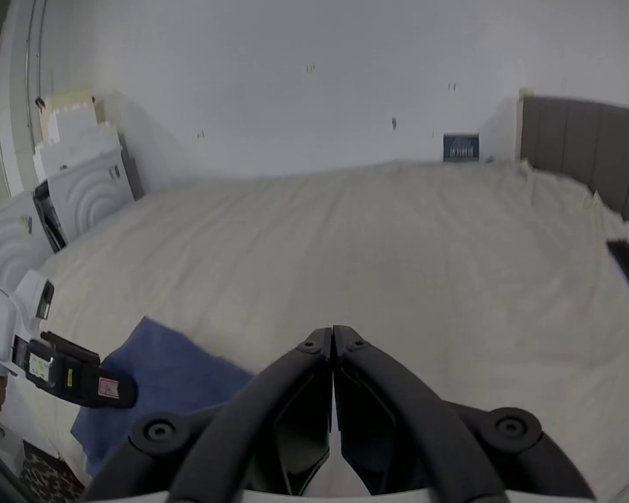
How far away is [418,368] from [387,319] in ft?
0.277

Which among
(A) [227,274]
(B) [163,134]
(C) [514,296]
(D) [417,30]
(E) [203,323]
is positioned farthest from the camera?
(B) [163,134]

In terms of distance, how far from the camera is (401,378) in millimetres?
68

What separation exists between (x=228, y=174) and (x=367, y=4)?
3.510 feet

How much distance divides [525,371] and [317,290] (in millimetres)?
313

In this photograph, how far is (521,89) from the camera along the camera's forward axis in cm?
63.7

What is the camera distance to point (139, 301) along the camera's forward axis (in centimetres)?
41.7

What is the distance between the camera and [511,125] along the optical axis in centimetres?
78.1

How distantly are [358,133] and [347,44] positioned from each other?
41.0 centimetres

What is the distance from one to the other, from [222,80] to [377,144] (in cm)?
82.2

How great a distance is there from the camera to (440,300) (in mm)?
317

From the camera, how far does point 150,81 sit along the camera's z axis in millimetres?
1008

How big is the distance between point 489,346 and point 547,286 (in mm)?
160

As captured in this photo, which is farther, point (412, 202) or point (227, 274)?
point (412, 202)

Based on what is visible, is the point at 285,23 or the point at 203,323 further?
the point at 285,23

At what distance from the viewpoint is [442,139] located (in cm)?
91.2

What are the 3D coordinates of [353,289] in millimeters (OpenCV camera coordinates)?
(59, 59, 376)

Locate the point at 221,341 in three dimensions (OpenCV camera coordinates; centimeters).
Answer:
(-13.3, 13.0, 32.6)

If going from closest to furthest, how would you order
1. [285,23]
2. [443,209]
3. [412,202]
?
1. [443,209]
2. [412,202]
3. [285,23]

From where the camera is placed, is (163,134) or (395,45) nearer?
(395,45)

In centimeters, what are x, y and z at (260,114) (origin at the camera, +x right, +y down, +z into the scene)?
(-26.9, -63.4, 102.4)

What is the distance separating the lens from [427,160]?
0.980m

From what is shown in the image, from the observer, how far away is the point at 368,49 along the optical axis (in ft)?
2.542
